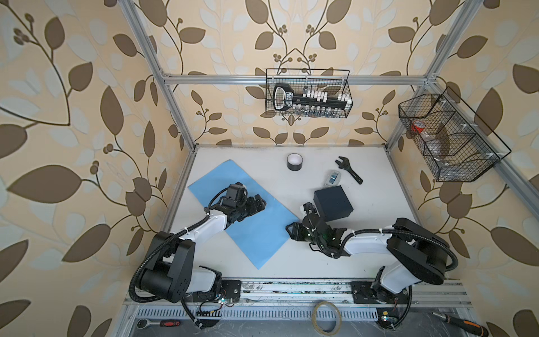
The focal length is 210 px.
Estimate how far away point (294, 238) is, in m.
0.782
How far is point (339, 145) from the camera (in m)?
1.255
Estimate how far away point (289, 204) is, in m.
0.974
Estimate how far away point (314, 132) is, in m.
1.186
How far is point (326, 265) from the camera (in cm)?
82.1
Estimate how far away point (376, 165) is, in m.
1.138
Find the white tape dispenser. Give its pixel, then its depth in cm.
(333, 179), 102.1 cm
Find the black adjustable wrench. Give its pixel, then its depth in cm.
(345, 164), 112.7 cm
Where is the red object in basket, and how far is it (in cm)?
(418, 126), 89.7 cm
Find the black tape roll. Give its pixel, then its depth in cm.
(294, 160), 114.5 cm
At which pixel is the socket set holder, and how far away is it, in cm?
(311, 103), 85.8 cm
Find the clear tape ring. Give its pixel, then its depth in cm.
(336, 310), 68.0 cm
